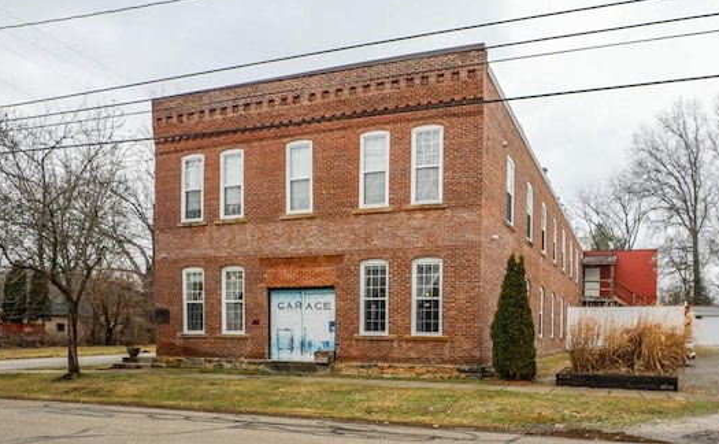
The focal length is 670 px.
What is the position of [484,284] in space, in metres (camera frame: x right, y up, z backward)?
(3.32, -1.66, -17.90)

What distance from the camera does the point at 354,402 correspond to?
43.4 ft

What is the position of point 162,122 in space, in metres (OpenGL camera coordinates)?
(-6.70, 3.38, -22.87)

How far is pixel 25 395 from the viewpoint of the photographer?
52.1ft

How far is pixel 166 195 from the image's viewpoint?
2277 cm

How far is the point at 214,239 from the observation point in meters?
21.7

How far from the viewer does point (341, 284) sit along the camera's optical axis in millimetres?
19334

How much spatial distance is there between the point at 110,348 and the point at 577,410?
34.9 m

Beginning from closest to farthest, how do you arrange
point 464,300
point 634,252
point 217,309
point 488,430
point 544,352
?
point 488,430 → point 464,300 → point 217,309 → point 544,352 → point 634,252

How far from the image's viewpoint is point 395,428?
10.8m

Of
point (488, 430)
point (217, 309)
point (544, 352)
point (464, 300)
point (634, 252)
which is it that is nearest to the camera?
point (488, 430)

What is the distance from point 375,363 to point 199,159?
9067mm

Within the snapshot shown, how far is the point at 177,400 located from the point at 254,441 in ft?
17.5

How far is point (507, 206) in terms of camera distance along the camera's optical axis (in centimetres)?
2102

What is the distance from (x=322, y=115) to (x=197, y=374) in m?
8.22

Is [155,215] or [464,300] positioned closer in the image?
[464,300]

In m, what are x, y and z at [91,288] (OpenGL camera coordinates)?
(-17.57, -4.34, -44.27)

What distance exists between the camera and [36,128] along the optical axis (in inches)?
840

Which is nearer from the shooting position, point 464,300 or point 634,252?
point 464,300

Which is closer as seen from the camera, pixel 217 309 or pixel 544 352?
pixel 217 309

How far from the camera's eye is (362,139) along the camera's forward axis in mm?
19356

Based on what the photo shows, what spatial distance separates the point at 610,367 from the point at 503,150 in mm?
7408

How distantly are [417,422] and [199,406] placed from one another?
4701 millimetres
